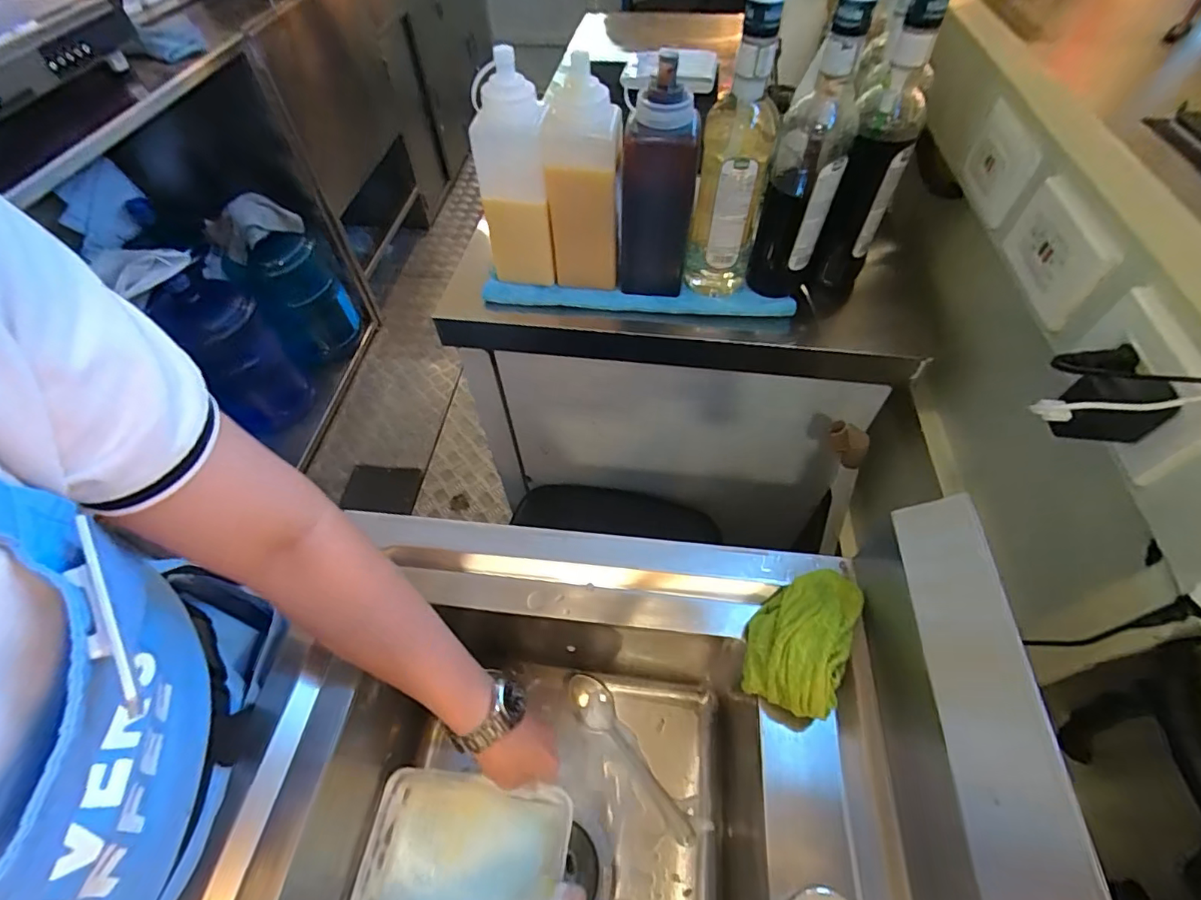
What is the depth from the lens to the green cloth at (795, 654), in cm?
40.1
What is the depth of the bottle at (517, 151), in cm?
59.4
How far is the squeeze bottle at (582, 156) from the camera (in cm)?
61.8
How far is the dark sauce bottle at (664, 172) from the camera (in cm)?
59.3
